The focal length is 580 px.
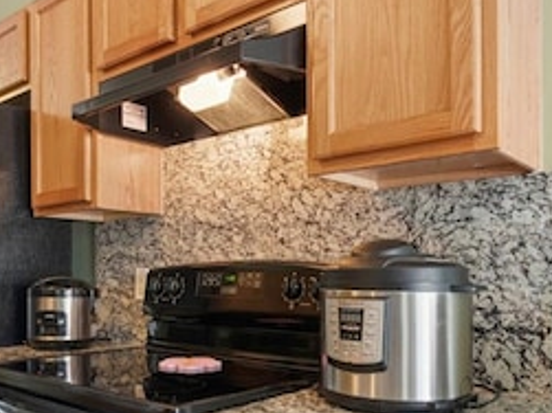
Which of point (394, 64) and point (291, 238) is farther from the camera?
point (291, 238)

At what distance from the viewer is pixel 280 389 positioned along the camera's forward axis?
4.12ft

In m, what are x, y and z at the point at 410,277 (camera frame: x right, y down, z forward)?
(0.23, 0.13, 1.05)

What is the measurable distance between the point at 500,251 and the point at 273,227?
2.16 feet

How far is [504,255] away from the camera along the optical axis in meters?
1.37

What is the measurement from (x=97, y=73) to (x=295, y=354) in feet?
3.64

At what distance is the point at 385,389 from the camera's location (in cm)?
105

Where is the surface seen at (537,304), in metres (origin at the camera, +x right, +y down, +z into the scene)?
(0.56, 0.22, 1.31)

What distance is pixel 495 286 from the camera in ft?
4.48

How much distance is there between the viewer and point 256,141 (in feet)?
6.11

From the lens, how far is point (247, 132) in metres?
1.88

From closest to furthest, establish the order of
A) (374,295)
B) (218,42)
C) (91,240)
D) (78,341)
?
(374,295) < (218,42) < (78,341) < (91,240)

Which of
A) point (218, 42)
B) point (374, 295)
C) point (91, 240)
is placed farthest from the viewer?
point (91, 240)

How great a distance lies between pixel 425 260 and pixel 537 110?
462 mm

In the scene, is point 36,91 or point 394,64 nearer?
point 394,64

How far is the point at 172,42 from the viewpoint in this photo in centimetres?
169

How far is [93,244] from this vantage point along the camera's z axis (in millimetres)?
2366

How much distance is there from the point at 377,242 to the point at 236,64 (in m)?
0.51

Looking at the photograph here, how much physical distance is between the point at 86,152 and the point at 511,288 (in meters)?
1.33

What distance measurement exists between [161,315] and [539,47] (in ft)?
4.11

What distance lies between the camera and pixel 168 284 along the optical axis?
1818mm

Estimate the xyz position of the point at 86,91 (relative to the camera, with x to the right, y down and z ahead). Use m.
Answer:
(-0.64, -0.37, 1.93)

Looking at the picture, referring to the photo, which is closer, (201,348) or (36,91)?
(201,348)
